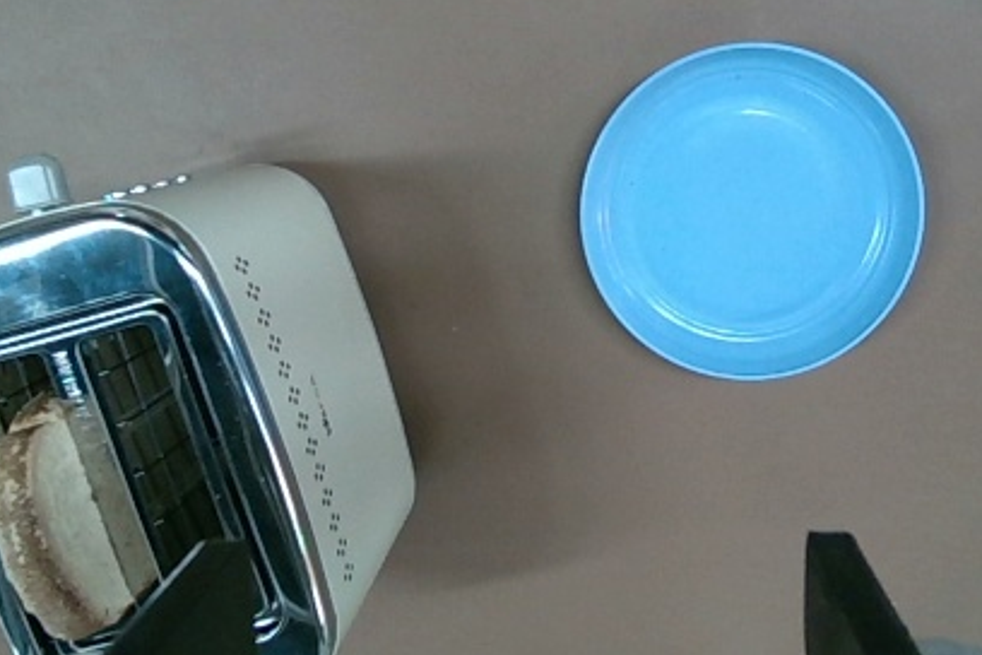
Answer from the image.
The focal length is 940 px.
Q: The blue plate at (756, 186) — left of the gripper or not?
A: no
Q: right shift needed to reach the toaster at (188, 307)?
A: no
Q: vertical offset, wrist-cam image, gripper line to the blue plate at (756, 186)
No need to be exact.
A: up 4 cm
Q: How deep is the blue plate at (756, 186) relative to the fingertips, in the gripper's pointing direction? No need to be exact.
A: about 40 cm
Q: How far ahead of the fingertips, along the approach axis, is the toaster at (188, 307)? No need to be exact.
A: about 24 cm
